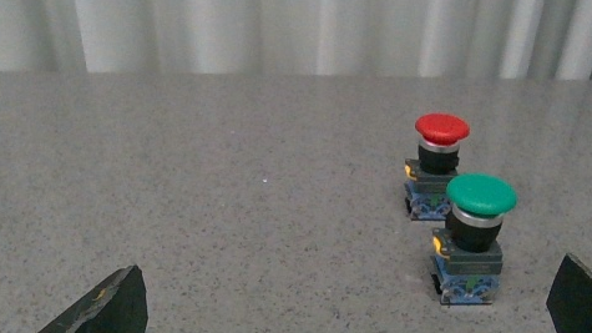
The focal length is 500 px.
Fingertips to the green button @ (470,242): how far? (in m)
=> 0.207
